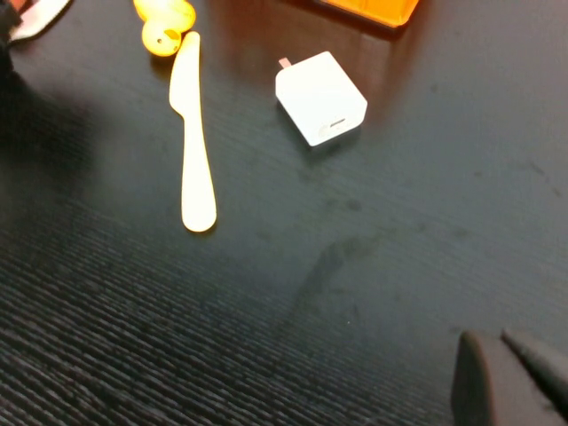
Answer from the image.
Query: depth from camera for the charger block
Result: 37.8 cm.
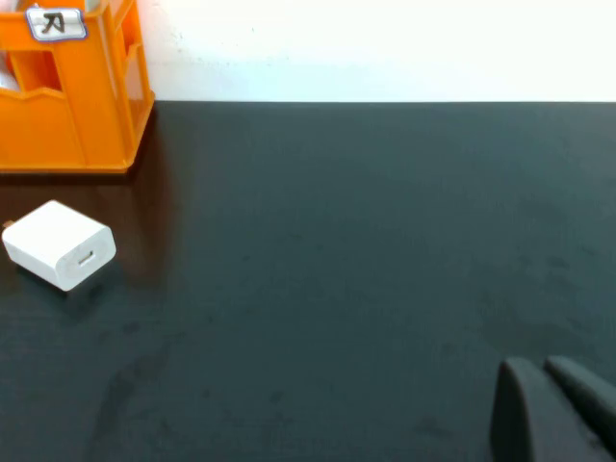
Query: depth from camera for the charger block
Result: 37.7 cm.
